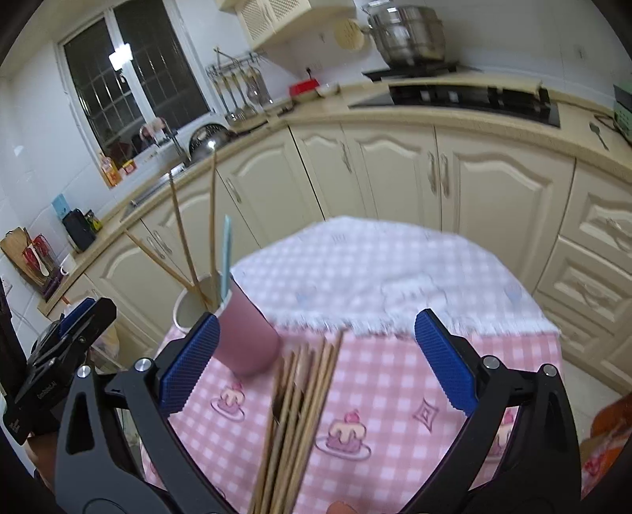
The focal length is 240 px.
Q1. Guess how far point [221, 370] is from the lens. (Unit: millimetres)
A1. 273 millimetres

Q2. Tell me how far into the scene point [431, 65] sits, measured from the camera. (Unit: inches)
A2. 23 inches

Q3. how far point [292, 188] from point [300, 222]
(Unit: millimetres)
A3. 215 millimetres

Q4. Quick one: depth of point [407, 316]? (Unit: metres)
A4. 0.25 metres

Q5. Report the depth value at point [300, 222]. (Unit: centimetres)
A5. 142 centimetres

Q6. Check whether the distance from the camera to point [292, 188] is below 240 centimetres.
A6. yes

